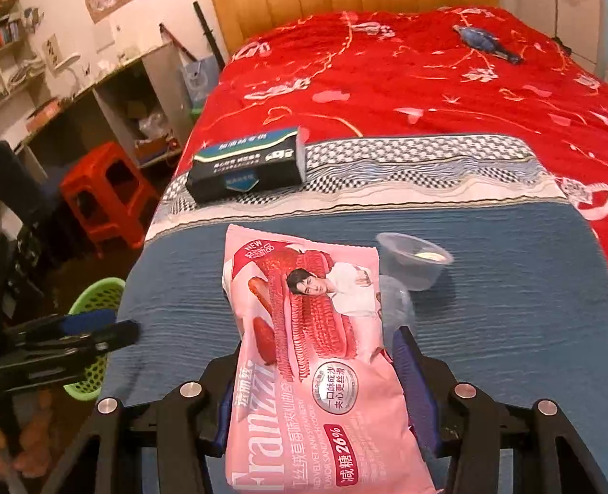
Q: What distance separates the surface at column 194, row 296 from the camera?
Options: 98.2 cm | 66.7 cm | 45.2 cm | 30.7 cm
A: 30.7 cm
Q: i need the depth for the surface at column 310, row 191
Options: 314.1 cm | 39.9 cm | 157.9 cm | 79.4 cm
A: 39.9 cm
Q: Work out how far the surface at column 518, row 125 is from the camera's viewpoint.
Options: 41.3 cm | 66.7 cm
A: 41.3 cm
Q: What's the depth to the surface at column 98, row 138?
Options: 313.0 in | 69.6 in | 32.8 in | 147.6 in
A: 69.6 in
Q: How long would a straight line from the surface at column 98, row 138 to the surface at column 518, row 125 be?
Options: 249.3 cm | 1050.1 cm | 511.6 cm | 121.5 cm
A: 249.3 cm
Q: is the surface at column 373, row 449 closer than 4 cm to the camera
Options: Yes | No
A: No
